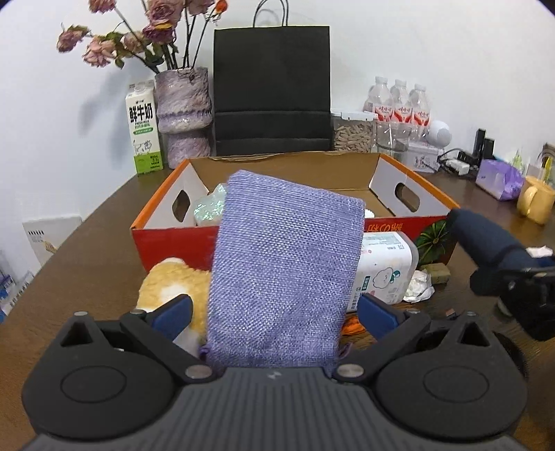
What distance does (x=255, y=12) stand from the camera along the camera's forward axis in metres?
0.462

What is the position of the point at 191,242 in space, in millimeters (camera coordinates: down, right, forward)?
(9, -69, 207)

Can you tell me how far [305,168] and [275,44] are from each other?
0.301 m

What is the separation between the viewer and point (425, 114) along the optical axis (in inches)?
22.58

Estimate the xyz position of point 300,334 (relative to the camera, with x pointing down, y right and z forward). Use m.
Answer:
(0.071, 0.017, 0.168)

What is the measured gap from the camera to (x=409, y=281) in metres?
0.197

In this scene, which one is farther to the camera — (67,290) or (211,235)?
(67,290)

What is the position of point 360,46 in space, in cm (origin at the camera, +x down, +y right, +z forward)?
(-48.9, 22.5, 52.5)

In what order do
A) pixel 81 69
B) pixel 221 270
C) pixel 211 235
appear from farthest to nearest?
pixel 81 69 > pixel 211 235 > pixel 221 270

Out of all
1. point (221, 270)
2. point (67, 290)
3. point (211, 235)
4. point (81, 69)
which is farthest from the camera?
point (81, 69)

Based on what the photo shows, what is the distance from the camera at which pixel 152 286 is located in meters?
0.166

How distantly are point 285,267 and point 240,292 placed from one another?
3.3 centimetres

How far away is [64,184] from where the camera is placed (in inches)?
27.16

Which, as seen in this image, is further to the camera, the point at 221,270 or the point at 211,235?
the point at 211,235

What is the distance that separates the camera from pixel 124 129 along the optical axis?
62.2 cm

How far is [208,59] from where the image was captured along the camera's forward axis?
541 millimetres

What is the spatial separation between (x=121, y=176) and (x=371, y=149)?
725mm

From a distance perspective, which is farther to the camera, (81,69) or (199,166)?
(81,69)

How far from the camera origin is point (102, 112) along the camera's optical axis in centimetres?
58.6

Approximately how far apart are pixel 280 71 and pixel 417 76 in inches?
16.23

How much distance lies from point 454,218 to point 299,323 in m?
0.151

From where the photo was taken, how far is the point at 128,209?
413 millimetres

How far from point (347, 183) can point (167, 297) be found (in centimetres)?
36.4
